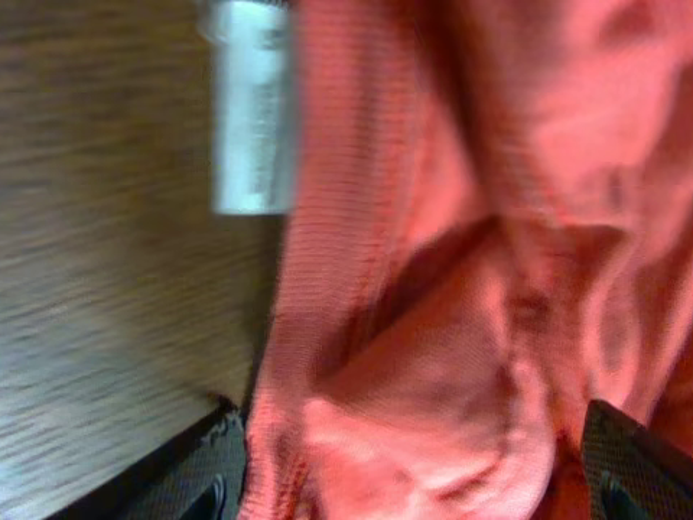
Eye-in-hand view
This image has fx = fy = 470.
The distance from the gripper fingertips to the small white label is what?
2.6 in.
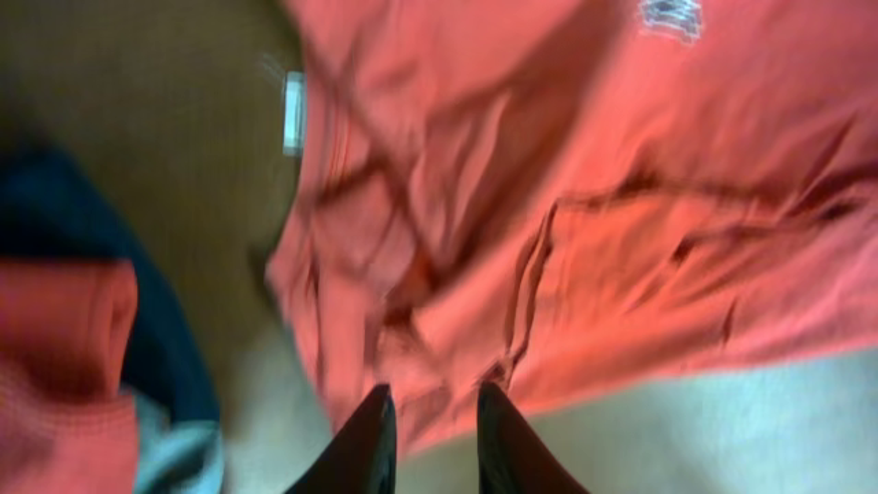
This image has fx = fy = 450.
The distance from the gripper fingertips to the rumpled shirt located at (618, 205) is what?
7.0 in.
